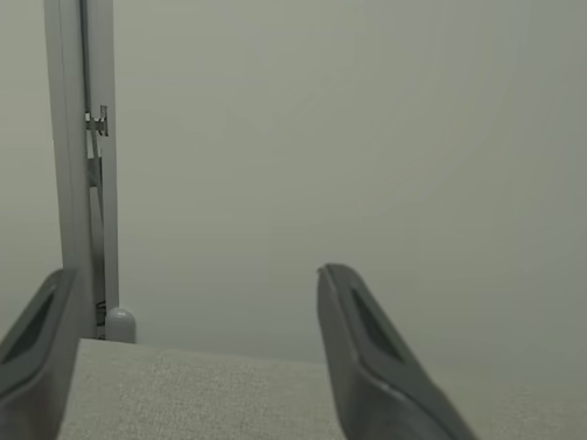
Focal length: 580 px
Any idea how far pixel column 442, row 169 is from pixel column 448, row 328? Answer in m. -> about 0.188 m
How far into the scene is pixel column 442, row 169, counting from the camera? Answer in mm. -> about 638 mm
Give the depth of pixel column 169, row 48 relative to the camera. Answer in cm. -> about 60.4 cm
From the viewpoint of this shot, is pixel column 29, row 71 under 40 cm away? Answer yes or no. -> no
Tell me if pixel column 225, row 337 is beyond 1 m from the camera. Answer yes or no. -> no
